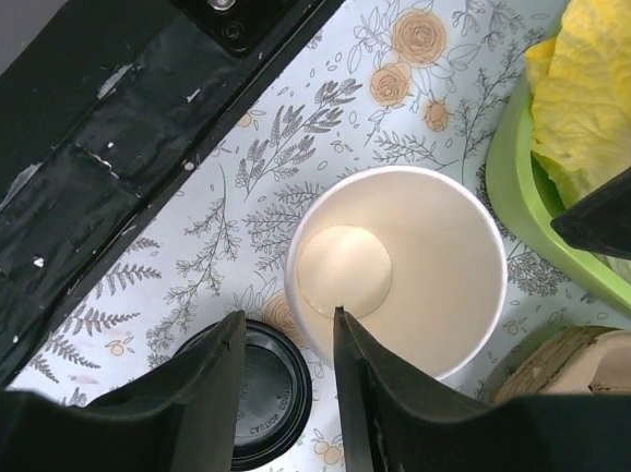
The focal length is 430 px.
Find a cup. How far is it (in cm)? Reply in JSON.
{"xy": [397, 245], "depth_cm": 23.8}
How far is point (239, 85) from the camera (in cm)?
29.0
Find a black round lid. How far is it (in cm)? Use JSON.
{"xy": [276, 380], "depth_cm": 27.6}
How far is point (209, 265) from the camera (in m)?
0.286
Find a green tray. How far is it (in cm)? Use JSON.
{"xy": [524, 196], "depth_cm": 22.2}
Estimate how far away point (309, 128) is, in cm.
29.1
